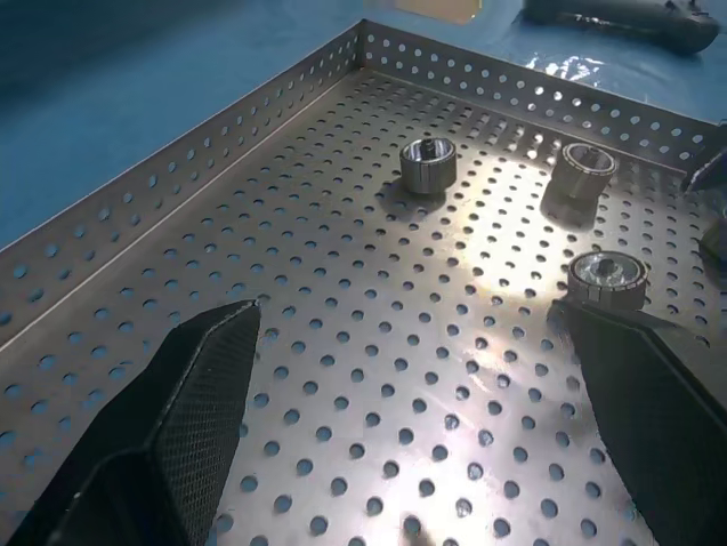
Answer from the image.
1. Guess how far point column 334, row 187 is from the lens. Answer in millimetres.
275mm
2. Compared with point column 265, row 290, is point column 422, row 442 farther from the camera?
No
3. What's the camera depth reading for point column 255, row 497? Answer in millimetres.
158mm
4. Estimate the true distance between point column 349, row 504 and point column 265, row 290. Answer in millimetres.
103mm
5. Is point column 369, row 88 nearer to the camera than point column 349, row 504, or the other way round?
Point column 349, row 504
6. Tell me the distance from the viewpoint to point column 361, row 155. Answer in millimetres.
303mm
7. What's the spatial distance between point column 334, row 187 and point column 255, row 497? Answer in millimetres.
178mm
